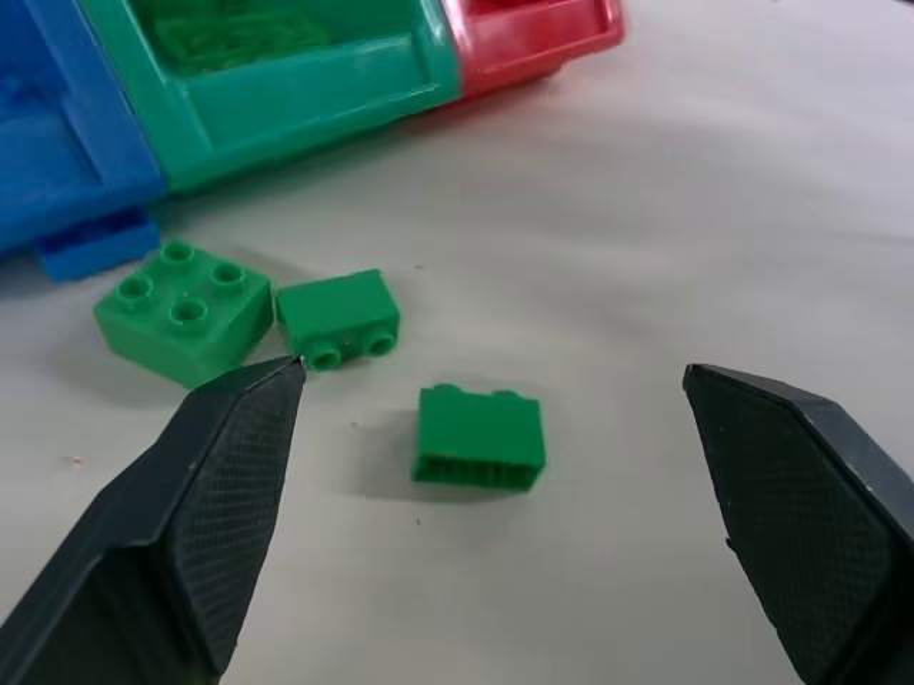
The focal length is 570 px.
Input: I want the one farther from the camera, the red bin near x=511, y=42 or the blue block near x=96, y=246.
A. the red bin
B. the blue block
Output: A
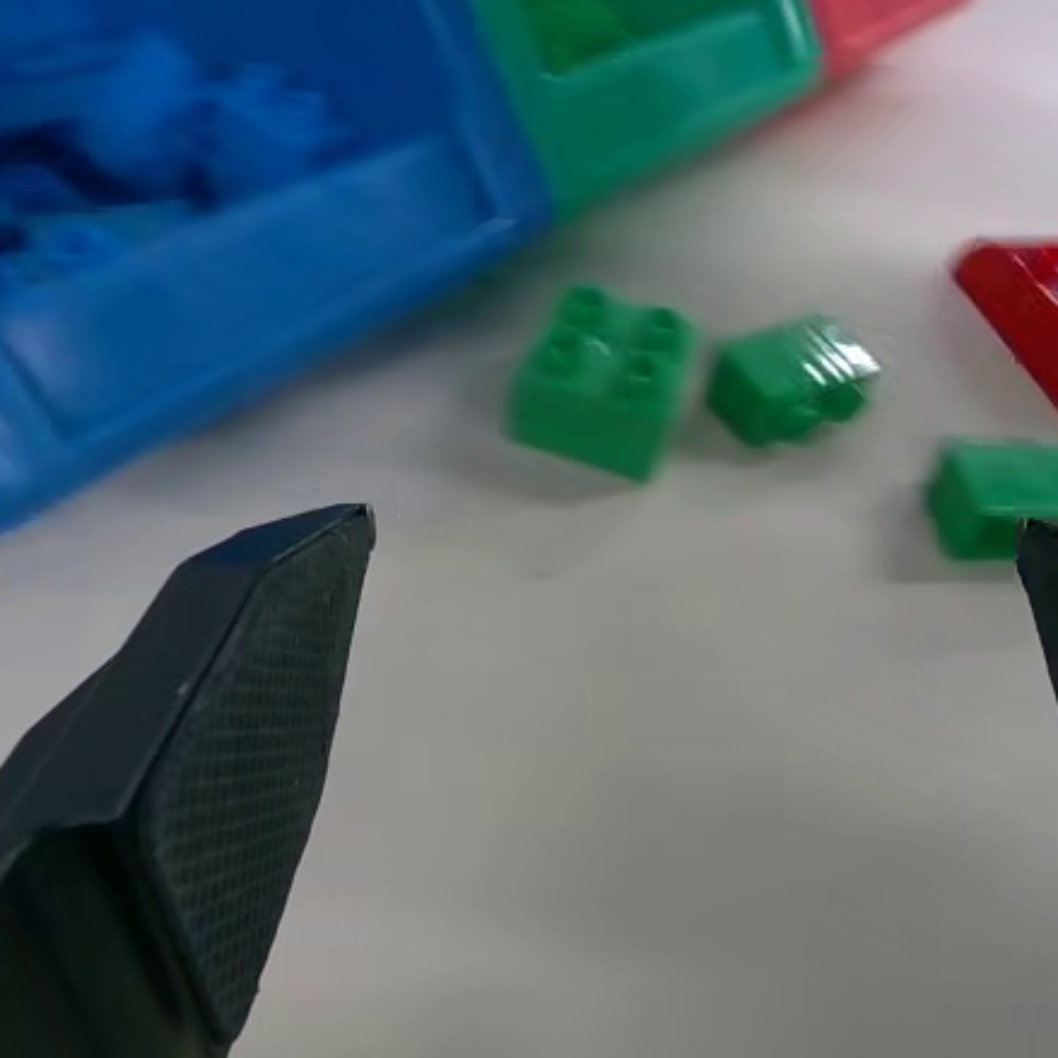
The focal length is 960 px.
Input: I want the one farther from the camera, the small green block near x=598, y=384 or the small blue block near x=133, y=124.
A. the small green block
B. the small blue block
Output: B
